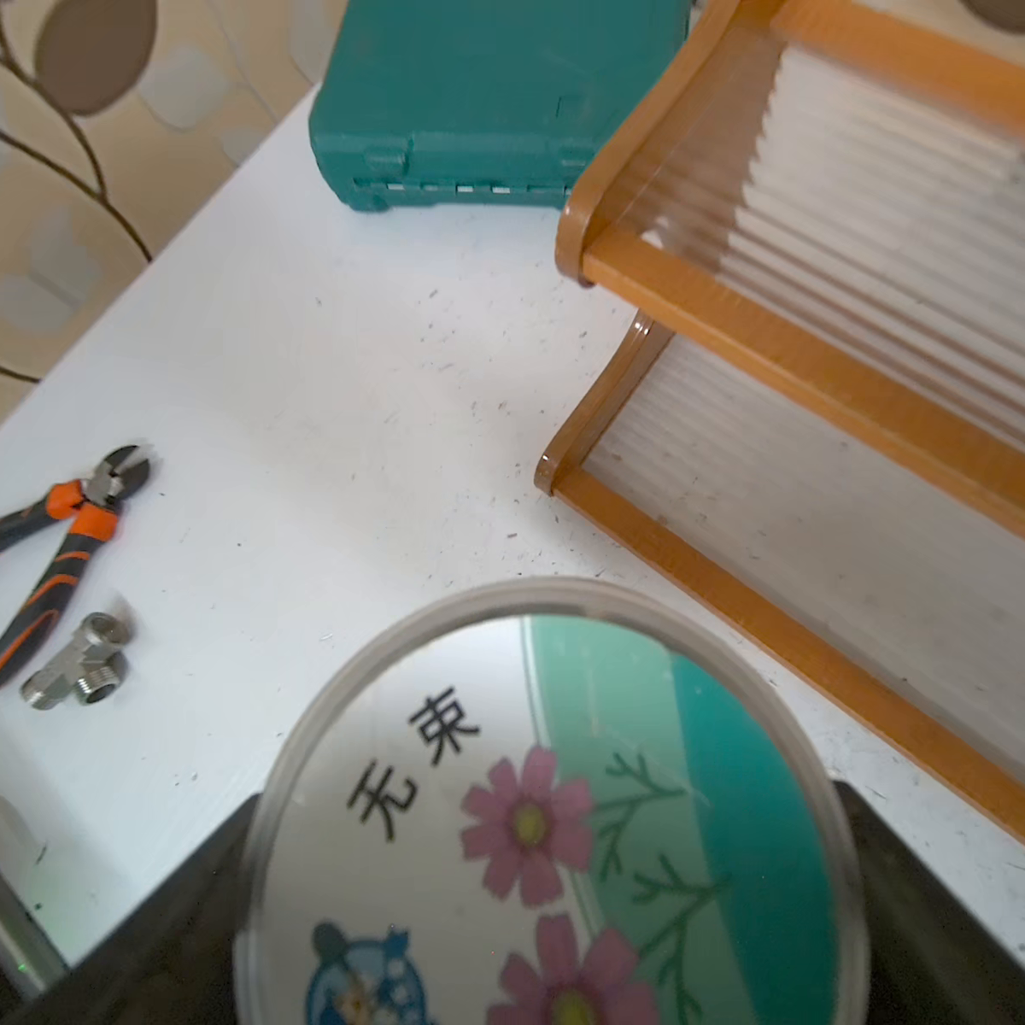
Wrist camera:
Does the metal fitting at pixel (80, 660) surpass 90 mm in width? (Y/N) -> N.
Checking: how far is the metal fitting at pixel (80, 660) from my camera right now? -> Around 329 mm.
